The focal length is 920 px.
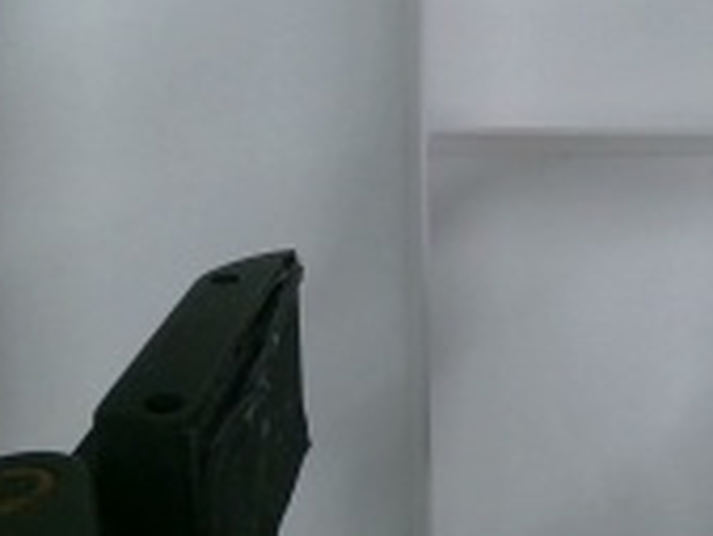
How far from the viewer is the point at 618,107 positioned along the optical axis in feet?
0.533

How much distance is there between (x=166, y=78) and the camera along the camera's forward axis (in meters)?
0.163

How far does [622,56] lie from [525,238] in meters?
0.037

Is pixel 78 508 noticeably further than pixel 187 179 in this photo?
No

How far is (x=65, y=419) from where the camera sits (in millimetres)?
164

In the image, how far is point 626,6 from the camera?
0.531 ft

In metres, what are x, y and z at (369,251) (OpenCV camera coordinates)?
(0.003, -0.003, 0.163)

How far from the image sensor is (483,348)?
163mm

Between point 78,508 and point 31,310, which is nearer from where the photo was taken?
point 78,508

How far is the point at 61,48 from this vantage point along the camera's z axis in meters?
0.163

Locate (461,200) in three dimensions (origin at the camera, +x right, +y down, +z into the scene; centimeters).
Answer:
(1.9, -1.2, 16.2)

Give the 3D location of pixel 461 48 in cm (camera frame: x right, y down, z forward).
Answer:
(1.9, -3.9, 16.2)

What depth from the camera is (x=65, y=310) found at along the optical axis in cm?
16.4

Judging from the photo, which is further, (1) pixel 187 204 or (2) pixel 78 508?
(1) pixel 187 204

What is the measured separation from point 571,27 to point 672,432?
0.249 feet

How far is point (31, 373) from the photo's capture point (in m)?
0.164

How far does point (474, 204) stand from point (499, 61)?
0.086 ft

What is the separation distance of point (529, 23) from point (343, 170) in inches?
1.67

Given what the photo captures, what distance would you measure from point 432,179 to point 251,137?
1.28 inches

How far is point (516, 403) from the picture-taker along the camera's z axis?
16.3 cm

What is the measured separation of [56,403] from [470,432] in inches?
2.83
